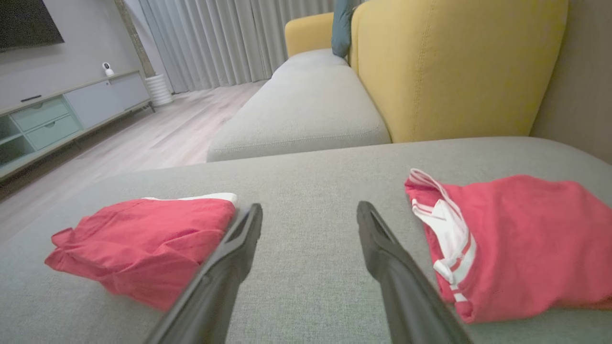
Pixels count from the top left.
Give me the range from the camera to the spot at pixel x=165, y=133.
Approx. 2.08 metres.
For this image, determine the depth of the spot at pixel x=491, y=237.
Approx. 0.21 metres.
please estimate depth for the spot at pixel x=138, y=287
Approx. 0.21 metres.
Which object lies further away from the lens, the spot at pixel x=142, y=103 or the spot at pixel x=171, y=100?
The spot at pixel x=171, y=100.
